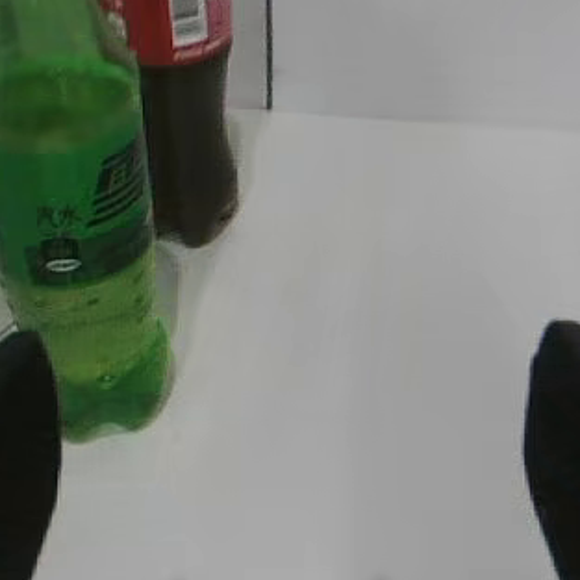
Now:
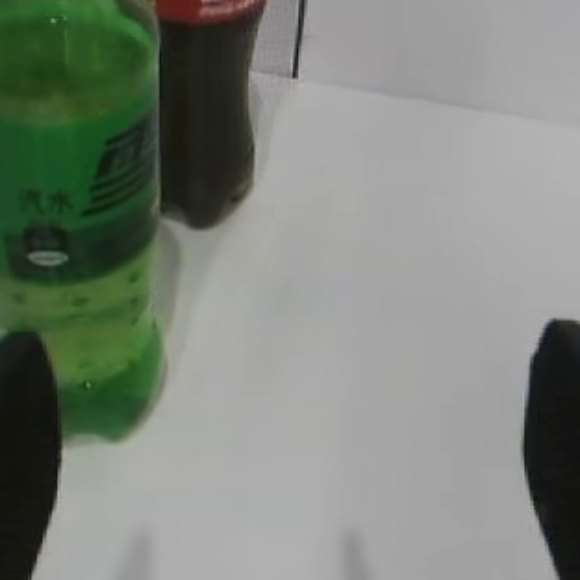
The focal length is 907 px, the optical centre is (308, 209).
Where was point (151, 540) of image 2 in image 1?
[170, 507]
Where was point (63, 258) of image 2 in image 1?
[76, 264]
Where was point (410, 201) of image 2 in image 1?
[378, 206]
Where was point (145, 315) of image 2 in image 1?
[150, 315]
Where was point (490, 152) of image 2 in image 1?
[448, 158]
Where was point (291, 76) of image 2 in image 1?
[265, 108]
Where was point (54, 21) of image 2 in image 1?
[51, 72]
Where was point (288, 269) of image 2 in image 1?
[273, 275]
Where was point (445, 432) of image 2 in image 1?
[420, 397]
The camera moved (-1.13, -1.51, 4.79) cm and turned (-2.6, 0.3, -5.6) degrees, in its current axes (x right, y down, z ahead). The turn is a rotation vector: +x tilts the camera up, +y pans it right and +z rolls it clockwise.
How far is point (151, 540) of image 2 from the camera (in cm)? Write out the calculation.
In image 1: (170, 507)
Lens distortion: small
Corrected for the turn = (170, 507) rotated by (2.6, -0.3, 5.6) degrees = (141, 448)
Parallax in y = 448 − 540 = -92 px
Pixels from centre = 448 − 209 = 239 px
Depth = (focal length × move down − pixels from centre × move ahead) / parallax = (907 × (-1.51) − 239 × 4.79) / (-92) = (-1369.57 − 1144.81) / (-92) = -2514.38 / (-92) = 27.3 cm
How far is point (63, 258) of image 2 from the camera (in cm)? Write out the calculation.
In image 1: (76, 264)
Lens distortion: small
Corrected for the turn = (76, 264) rotated by (2.6, -0.3, 5.6) degrees = (69, 200)
Parallax in y = 200 − 258 = -58 px
Pixels from centre = 200 − 209 = -9 px
Depth = (focal length × move down − pixels from centre × move ahead) / parallax = (907 × (-1.51) − (-9) × 4.79) / (-58) = (-1369.57 − (-43.11)) / (-58) = -1326.46 / (-58) = 22.9 cm
